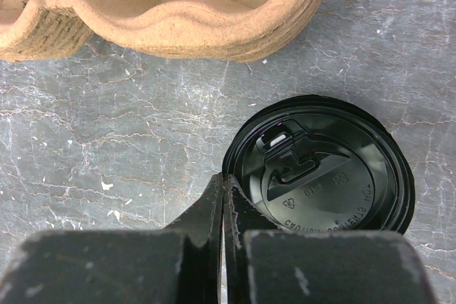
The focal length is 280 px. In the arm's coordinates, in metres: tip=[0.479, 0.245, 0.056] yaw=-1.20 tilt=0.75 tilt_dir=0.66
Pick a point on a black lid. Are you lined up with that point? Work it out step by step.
Black lid: at (315, 161)
Spot straight below the gripper: (240, 161)
Gap right in the image ≈ 0.046 m
Gap up in the image ≈ 0.011 m
Image right, in the arm's axes = (cos(yaw), sin(yaw)) = (cos(-1.20), sin(-1.20)) = (0.362, -0.932)
Image up, in the arm's axes = (-sin(yaw), cos(yaw)) = (0.932, 0.362)
Move = gap right × image right + gap up × image up = 0.046 × (0.362, -0.932) + 0.011 × (0.932, 0.362) = (0.027, -0.039) m
Target = tip + move = (0.479, 0.245) + (0.027, -0.039) = (0.506, 0.206) m
Length of the move = √(0.027² + (-0.039)²) = 0.047 m
Lined up (within 0.02 m)? 0.047 ≥ 0.02, so no
